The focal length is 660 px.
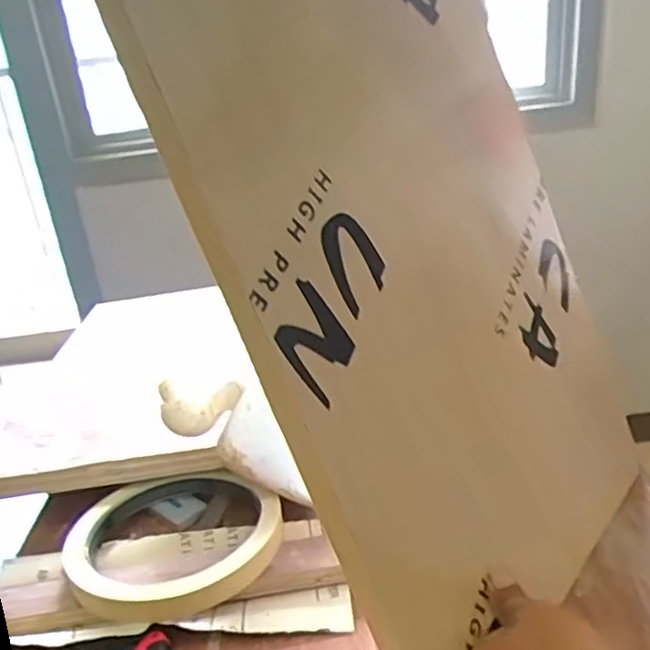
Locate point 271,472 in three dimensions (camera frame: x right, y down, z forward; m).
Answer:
(-0.048, 0.133, 0.602)

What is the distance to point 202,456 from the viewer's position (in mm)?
643

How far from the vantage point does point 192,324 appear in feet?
4.145

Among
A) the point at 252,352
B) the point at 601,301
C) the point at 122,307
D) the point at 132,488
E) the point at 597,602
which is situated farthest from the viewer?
the point at 601,301

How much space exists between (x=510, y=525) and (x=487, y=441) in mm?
255

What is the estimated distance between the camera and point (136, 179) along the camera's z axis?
1.550 metres

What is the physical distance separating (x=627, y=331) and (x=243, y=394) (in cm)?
145.0

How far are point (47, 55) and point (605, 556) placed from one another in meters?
1.258

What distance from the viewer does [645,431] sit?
6.148 feet

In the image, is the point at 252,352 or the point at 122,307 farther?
the point at 122,307

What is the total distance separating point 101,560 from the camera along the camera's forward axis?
22.82 inches

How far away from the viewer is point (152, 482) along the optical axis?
2.133 ft

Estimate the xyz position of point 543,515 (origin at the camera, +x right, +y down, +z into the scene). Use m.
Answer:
(0.619, 0.541, 1.887)

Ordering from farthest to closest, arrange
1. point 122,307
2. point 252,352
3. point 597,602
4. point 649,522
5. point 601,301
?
point 601,301
point 122,307
point 649,522
point 597,602
point 252,352

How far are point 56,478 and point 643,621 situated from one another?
0.523 metres

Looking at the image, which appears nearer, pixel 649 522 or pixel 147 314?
pixel 649 522

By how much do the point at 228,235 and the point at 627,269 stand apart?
1.546 m

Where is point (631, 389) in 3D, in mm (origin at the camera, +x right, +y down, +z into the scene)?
(843, 177, 1829)

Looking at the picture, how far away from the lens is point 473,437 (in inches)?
72.71

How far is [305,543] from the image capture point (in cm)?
57.7

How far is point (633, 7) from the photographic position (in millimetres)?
1340

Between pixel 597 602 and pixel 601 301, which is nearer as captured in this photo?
pixel 597 602

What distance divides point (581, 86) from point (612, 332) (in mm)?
665
